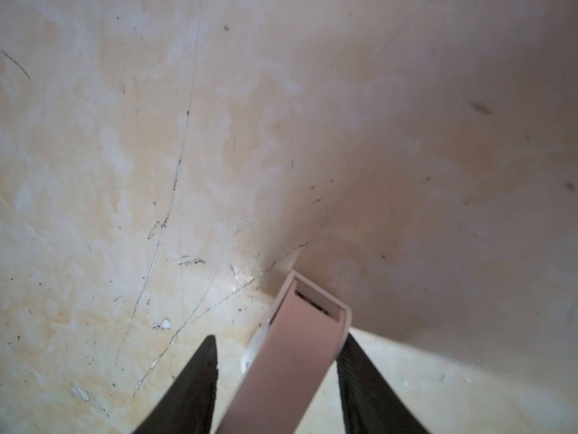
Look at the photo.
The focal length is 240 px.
1. Give the depth of the pink-and-white stapler at (298, 330) relative to the camera.
Options: 2.1cm | 3.3cm | 5.2cm | 8.0cm
8.0cm
2. Work out how far the surface at (447, 161) is from the camera's viewpoint.
Options: 4.2cm | 6.0cm | 8.5cm
8.5cm
3. What's the extra depth of the surface at (408, 333) beyond the surface at (453, 74)?
2.4cm
4. Give me the direct distance from the surface at (408, 333) to the pink-and-white stapler at (298, 330).
Options: 2.8cm | 9.4cm | 5.2cm
5.2cm
5. What is the distance between the camera and the surface at (500, 219)?
Options: 1.7cm | 5.0cm | 8.6cm | 3.0cm
8.6cm
6. closer one? the surface at (431, 101) / the surface at (355, 280)
Options: the surface at (355, 280) | the surface at (431, 101)
the surface at (431, 101)
7. What is the Euclidean distance between the surface at (500, 219) and the surface at (447, 161)?
Options: 4.9cm | 1.3cm | 2.5cm | 9.5cm
2.5cm
8. What's the camera's distance to the surface at (450, 405)?
Options: 10.6cm | 22.9cm
10.6cm
